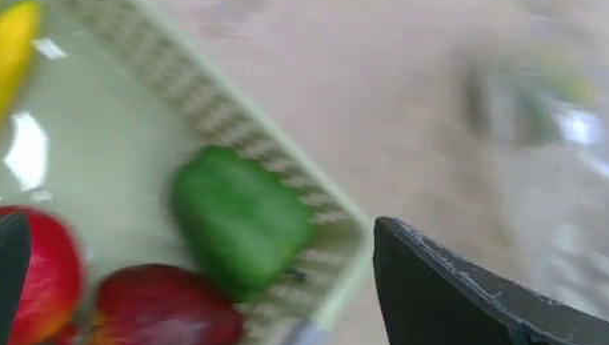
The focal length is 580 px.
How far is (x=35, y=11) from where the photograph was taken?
307 mm

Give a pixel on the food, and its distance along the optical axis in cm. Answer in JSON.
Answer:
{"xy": [163, 332], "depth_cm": 29.1}

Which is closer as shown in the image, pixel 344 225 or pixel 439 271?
pixel 439 271

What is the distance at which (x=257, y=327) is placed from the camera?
1.126 feet

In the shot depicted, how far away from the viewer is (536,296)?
3.92 inches

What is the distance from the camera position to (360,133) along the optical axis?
0.434 m

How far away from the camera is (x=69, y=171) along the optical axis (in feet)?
1.129

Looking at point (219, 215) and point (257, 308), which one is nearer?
point (219, 215)

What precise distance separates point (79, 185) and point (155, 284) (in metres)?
0.090

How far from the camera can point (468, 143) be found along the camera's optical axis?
473 mm

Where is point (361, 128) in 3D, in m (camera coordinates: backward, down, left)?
(-0.436, -0.033, -0.041)

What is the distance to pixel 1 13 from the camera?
0.301 metres

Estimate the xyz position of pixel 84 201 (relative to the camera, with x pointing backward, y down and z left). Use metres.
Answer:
(-0.346, 0.019, 0.137)

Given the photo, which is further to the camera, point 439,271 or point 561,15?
point 561,15

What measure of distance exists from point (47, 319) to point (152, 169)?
12.1cm

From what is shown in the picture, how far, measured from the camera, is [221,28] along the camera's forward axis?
40.0cm

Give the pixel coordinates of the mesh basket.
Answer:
(189,96)

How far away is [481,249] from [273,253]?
0.209m

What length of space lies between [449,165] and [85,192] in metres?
0.273
